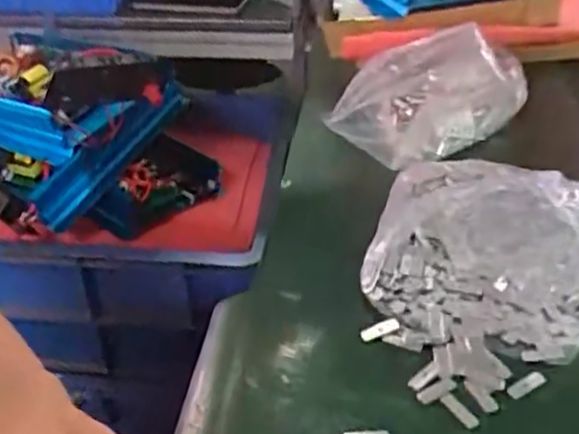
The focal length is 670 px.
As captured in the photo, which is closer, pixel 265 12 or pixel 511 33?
pixel 511 33

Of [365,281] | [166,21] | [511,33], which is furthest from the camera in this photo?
[166,21]

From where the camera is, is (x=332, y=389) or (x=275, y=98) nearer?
(x=332, y=389)

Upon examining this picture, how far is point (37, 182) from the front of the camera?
0.735 metres

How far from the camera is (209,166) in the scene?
0.838 metres

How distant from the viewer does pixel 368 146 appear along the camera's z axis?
0.557 meters

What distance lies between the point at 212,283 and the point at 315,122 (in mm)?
227

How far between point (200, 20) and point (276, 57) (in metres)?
0.115

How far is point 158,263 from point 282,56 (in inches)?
13.86

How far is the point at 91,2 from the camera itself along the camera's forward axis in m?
0.870

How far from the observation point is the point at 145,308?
714 mm

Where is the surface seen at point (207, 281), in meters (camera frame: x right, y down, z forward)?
(-0.087, 0.068, 0.707)

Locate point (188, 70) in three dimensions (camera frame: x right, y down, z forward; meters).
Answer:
(-0.145, -0.211, 0.962)

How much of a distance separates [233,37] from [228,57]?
0.113ft

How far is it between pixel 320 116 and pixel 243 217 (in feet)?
0.929

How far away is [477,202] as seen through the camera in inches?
18.34

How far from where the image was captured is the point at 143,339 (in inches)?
28.07

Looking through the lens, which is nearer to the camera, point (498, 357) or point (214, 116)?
point (498, 357)

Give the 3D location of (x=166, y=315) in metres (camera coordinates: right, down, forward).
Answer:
(-0.131, 0.105, 0.712)

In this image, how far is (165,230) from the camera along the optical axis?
829 mm

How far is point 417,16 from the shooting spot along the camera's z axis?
2.060ft

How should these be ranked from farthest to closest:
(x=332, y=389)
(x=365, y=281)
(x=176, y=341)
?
1. (x=176, y=341)
2. (x=365, y=281)
3. (x=332, y=389)

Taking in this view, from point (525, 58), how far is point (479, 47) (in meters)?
0.235
